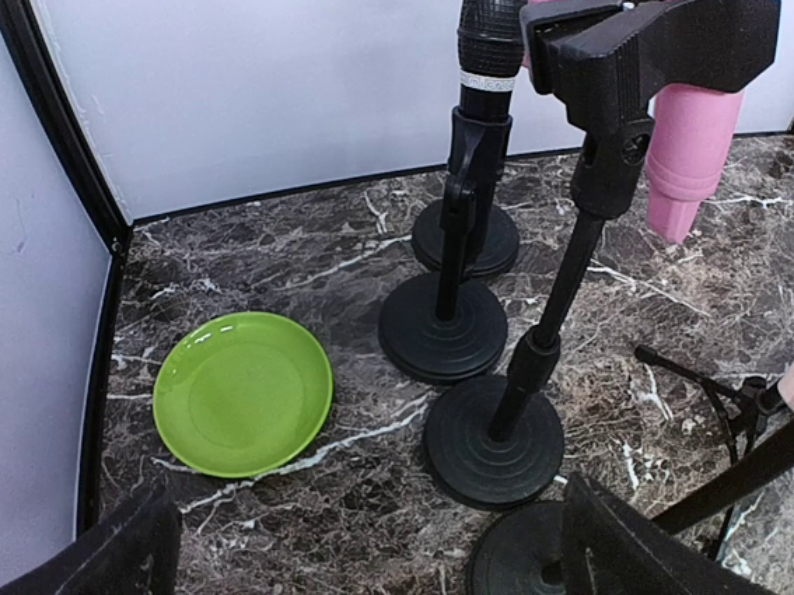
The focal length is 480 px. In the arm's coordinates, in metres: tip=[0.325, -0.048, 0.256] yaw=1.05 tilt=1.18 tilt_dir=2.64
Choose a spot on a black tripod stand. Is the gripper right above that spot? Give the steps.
Black tripod stand: pixel (604, 52)
Spot straight below the gripper: (385, 593)
Error right in the image ≈ 0.060 m
Error up in the image ≈ 0.077 m
Image right, in the arm's axes = (cos(yaw), sin(yaw)) = (cos(1.05), sin(1.05)) = (0.498, 0.867)
Image up, in the arm's axes = (-sin(yaw), cos(yaw)) = (-0.867, 0.498)
Move = error right × image right + error up × image up = 0.060 × (0.498, 0.867) + 0.077 × (-0.867, 0.498) = (-0.037, 0.090) m
New position = tip + move = (0.325, -0.048) + (-0.037, 0.090) = (0.288, 0.042) m
Length of the move = √((-0.037)² + 0.090²) = 0.097 m
Lined up (within 0.02 m)? 0.097 ≥ 0.02, so no
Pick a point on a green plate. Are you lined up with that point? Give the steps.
Green plate: pixel (244, 388)
Spot straight below the gripper: (385, 593)
Error right in the image ≈ -0.111 m
Error up in the image ≈ 0.162 m
Image right, in the arm's axes = (cos(yaw), sin(yaw)) = (cos(1.05), sin(1.05)) = (0.498, 0.867)
Image up, in the arm's axes = (-sin(yaw), cos(yaw)) = (-0.867, 0.498)
Move = error right × image right + error up × image up = -0.111 × (0.498, 0.867) + 0.162 × (-0.867, 0.498) = (-0.196, -0.016) m
New position = tip + move = (0.325, -0.048) + (-0.196, -0.016) = (0.129, -0.064) m
Length of the move = √((-0.196)² + (-0.016)²) = 0.197 m
Lined up (within 0.02 m)? 0.197 ≥ 0.02, so no
